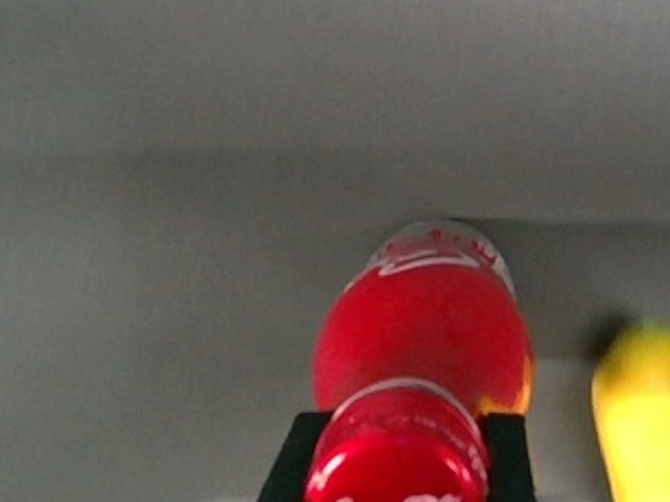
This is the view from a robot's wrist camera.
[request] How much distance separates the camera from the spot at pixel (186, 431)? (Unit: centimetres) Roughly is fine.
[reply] In this image, the depth of the spot at pixel (186, 431) is roughly 33cm.
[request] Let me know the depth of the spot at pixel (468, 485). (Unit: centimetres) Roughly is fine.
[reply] The depth of the spot at pixel (468, 485) is 12cm.
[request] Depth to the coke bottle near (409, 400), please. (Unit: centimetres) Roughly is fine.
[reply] From where the picture was taken, the coke bottle near (409, 400) is about 13cm away.
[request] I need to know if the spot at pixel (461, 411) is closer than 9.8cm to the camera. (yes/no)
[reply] No.
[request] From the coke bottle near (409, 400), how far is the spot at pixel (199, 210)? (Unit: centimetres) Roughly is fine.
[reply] Going straight from the coke bottle near (409, 400) to the spot at pixel (199, 210) covers 20cm.
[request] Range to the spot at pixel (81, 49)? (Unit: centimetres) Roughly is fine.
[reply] The range from the camera to the spot at pixel (81, 49) is 31cm.
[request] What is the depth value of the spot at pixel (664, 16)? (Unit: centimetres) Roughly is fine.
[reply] In this image, the depth of the spot at pixel (664, 16) is roughly 28cm.
